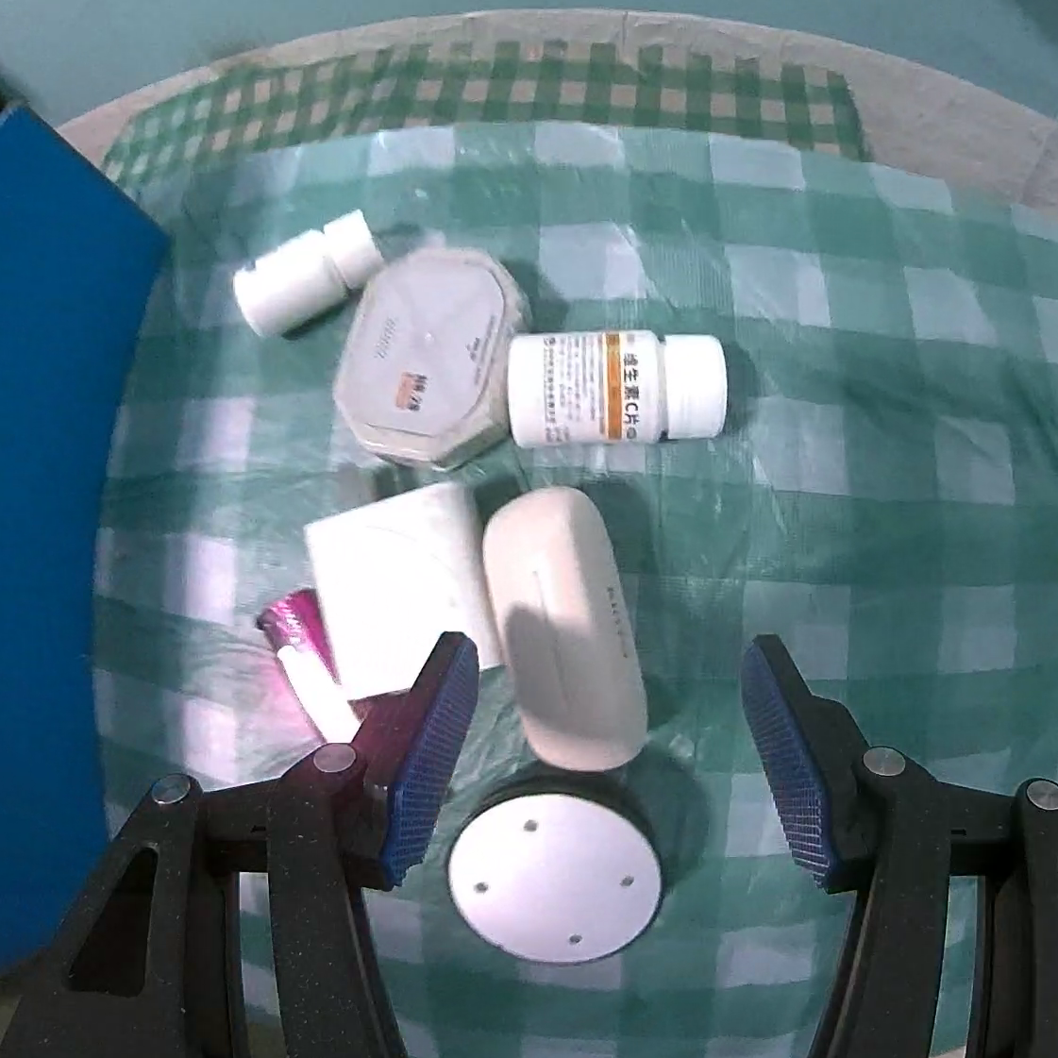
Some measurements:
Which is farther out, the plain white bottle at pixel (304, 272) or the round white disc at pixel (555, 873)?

The plain white bottle sits farther back.

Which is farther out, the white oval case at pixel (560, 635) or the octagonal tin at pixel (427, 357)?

The octagonal tin sits farther back.

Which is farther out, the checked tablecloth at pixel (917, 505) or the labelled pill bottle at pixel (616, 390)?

The checked tablecloth sits farther back.

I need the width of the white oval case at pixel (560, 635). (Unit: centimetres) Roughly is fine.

Looks like 3cm.

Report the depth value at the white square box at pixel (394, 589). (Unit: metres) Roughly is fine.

0.14m, roughly.

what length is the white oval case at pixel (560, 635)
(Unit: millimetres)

Around 72mm, longest side.

